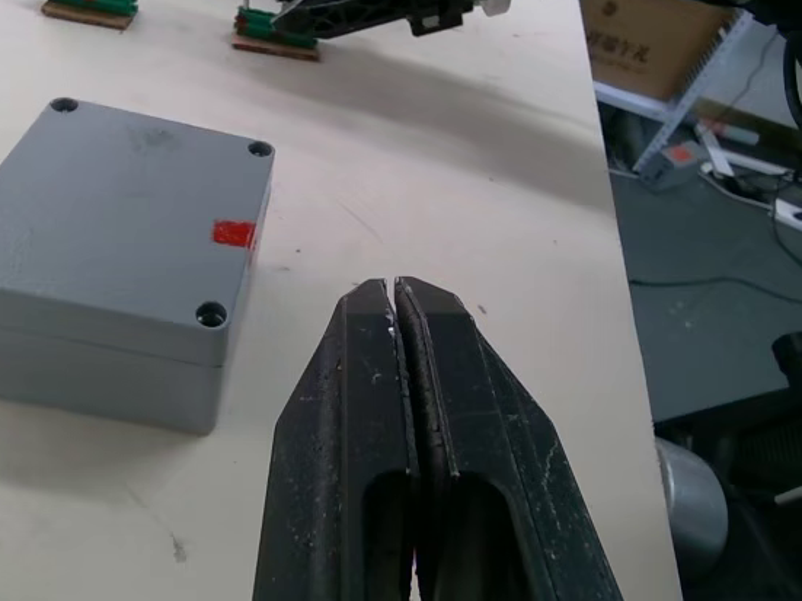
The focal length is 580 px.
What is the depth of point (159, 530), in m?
0.149
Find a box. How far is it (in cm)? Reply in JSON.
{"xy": [89, 280], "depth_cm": 13.4}
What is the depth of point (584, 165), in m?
0.326
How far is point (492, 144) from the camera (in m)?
0.316
